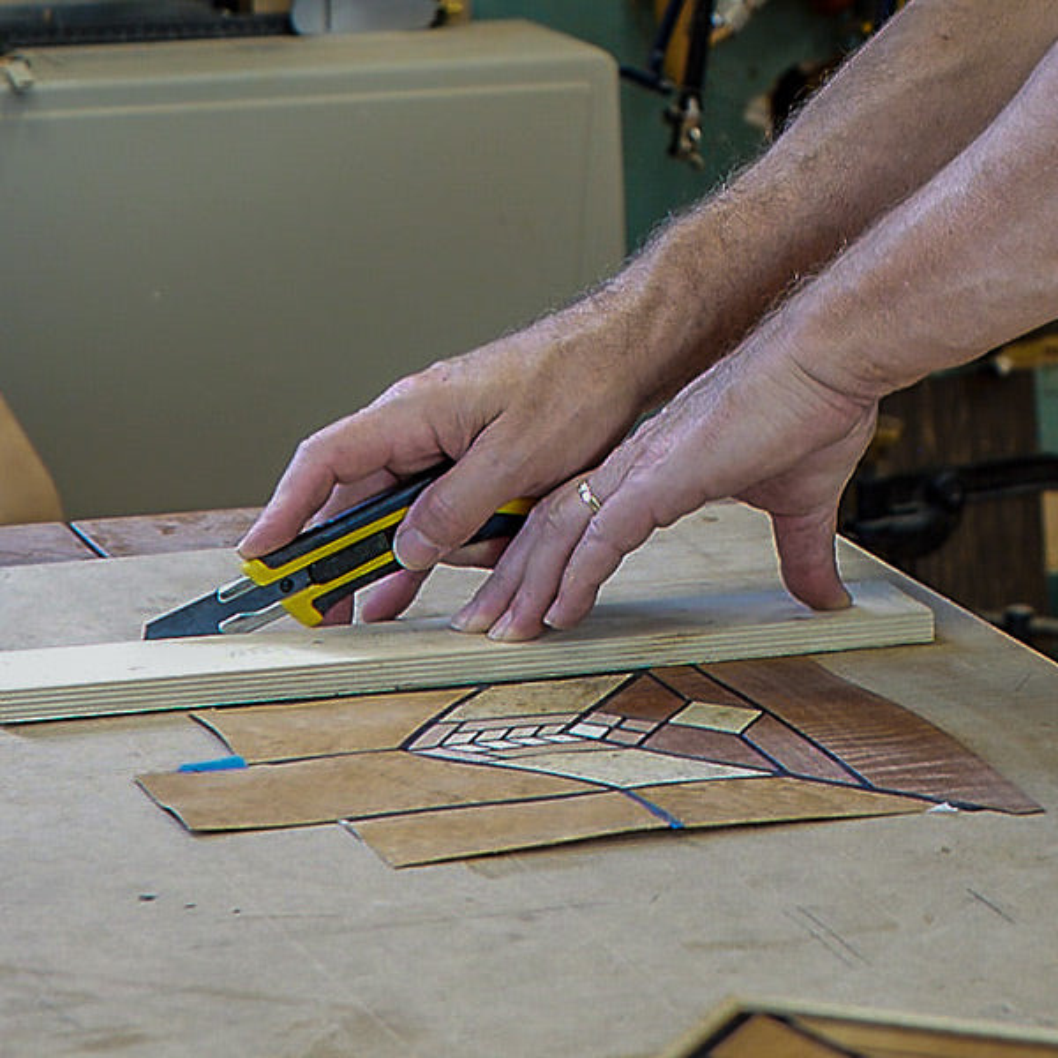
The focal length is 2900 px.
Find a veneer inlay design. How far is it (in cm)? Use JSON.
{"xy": [584, 764], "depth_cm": 114.7}
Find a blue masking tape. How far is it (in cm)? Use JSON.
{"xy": [214, 764], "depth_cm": 116.3}
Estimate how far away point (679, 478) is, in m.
1.253
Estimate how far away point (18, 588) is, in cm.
139.6
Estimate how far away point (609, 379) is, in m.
1.330
